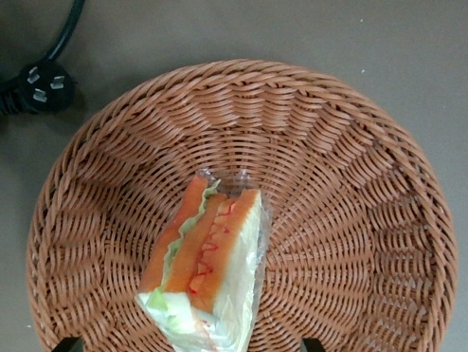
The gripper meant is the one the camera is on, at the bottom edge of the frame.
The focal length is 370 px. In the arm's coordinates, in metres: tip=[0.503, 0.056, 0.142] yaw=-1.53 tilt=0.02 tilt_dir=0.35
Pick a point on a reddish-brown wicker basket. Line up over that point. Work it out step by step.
Reddish-brown wicker basket: pixel (363, 213)
Where the gripper would land: (197, 328)
Offset right in the picture ≈ 0.121 m
Offset up in the picture ≈ 0.044 m
Picture right, in the arm's axes = (cos(yaw), sin(yaw)) = (cos(-1.53), sin(-1.53)) = (0.041, -0.999)
Picture up, in the arm's axes = (-sin(yaw), cos(yaw)) = (0.999, 0.041)
Move = offset right * picture right + offset up * picture up = 0.121 * (0.041, -0.999) + 0.044 * (0.999, 0.041) = (0.049, -0.119) m
New position = tip + move = (0.503, 0.056) + (0.049, -0.119) = (0.552, -0.063) m
Length of the move = sqrt(0.049^2 + (-0.119)^2) = 0.129 m
Lined up before the move (within 0.02 m)? 0.129 >= 0.02, so no
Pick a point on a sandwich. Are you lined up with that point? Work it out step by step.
Sandwich: pixel (206, 273)
Where the gripper would land: (197, 328)
Offset right in the picture ≈ 0.005 m
Offset up in the picture ≈ 0.027 m
Picture right, in the arm's axes = (cos(yaw), sin(yaw)) = (cos(-1.53), sin(-1.53)) = (0.041, -0.999)
Picture up, in the arm's axes = (-sin(yaw), cos(yaw)) = (0.999, 0.041)
Move = offset right * picture right + offset up * picture up = 0.005 * (0.041, -0.999) + 0.027 * (0.999, 0.041) = (0.027, -0.004) m
New position = tip + move = (0.503, 0.056) + (0.027, -0.004) = (0.530, 0.052) m
Length of the move = sqrt(0.027^2 + (-0.004)^2) = 0.027 m
Lined up (within 0.02 m)? 0.027 >= 0.02, so no
